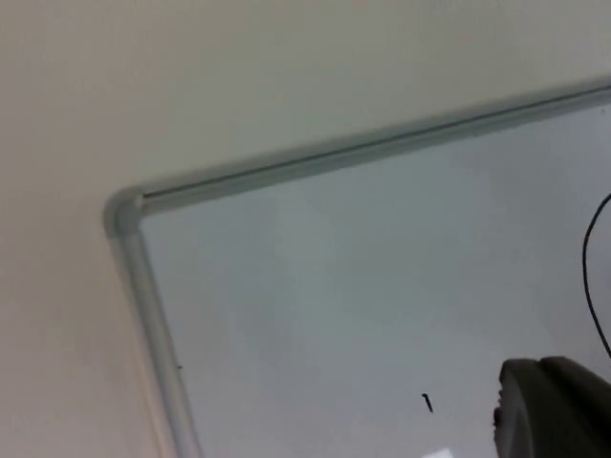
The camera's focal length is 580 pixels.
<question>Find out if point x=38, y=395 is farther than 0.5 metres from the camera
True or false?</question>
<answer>False</answer>
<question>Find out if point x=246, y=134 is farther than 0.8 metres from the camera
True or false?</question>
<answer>False</answer>
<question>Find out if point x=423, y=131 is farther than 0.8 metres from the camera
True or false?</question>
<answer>False</answer>
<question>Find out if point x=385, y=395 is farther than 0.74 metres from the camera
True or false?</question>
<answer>False</answer>
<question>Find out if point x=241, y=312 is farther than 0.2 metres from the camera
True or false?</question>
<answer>True</answer>
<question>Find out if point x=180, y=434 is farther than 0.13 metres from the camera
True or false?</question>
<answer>True</answer>
